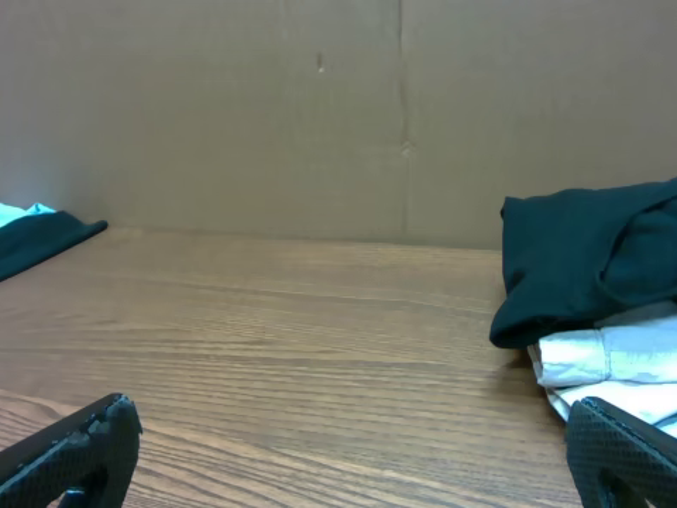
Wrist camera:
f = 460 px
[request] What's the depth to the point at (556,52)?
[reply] The z-distance from the camera to the point at (556,52) is 49.6 cm.
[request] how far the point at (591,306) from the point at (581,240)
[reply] Straight-line distance, the point at (591,306) to the point at (581,240): 6.3 cm.
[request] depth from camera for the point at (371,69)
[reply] Measured from the camera, the point at (371,69) is 55.4 cm away.
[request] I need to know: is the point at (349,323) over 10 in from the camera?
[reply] yes
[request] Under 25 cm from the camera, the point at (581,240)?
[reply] no
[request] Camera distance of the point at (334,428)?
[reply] In this image, the depth of the point at (334,428) is roughly 34.6 cm.
